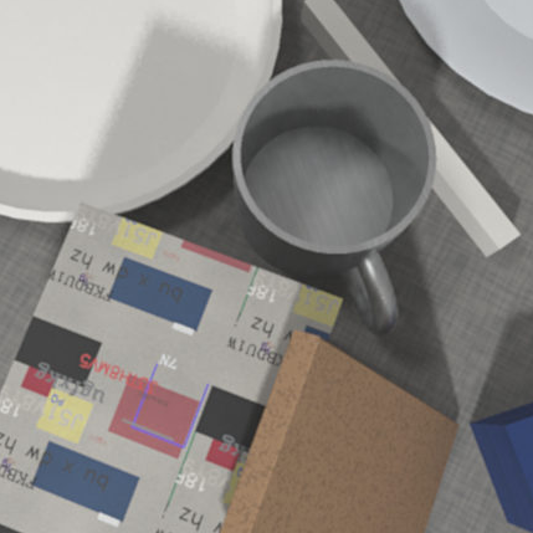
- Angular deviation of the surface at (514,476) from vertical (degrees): 0°
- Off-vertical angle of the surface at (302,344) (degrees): 55°
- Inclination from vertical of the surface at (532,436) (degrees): 90°
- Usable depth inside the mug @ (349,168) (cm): 6cm
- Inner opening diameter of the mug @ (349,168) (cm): 7cm
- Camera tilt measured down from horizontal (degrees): 79°
